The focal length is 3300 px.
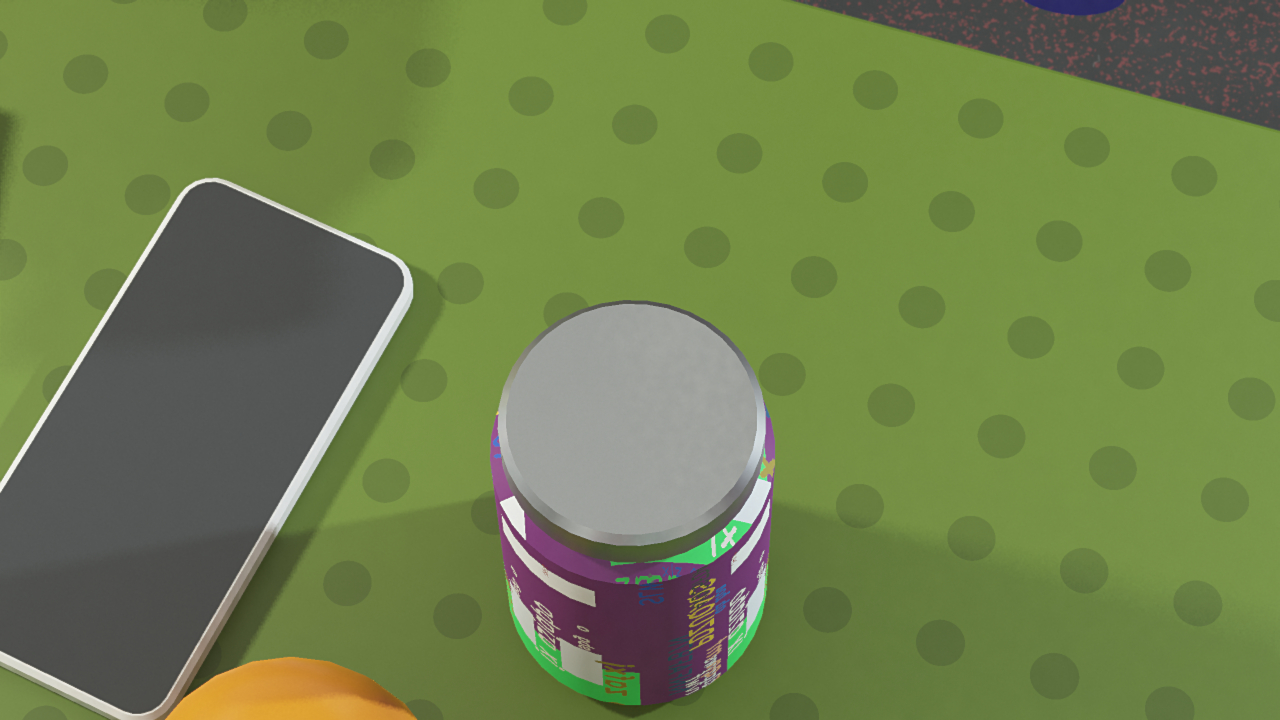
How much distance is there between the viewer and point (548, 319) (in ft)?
3.006

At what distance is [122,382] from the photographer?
901 mm

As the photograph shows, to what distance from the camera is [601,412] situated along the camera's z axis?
778mm

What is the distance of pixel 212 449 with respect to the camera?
2.927 ft

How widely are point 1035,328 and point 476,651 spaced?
7.06 inches

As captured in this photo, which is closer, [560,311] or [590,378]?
[590,378]

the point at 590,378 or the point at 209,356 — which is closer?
the point at 590,378

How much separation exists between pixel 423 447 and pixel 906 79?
177 millimetres

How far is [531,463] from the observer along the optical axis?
0.773 metres

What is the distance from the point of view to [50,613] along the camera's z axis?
0.873m

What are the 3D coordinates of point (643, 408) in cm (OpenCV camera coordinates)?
(0.1, 1.1, 77.9)

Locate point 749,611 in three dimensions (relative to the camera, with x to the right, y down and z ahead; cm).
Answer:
(2.8, 6.4, 84.6)

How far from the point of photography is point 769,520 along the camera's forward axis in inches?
32.21

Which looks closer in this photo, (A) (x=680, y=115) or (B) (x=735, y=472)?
(B) (x=735, y=472)

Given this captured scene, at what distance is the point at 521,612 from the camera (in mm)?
847

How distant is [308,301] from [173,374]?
4.2 centimetres

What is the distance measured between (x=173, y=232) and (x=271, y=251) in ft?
0.093

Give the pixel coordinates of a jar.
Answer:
(634, 500)
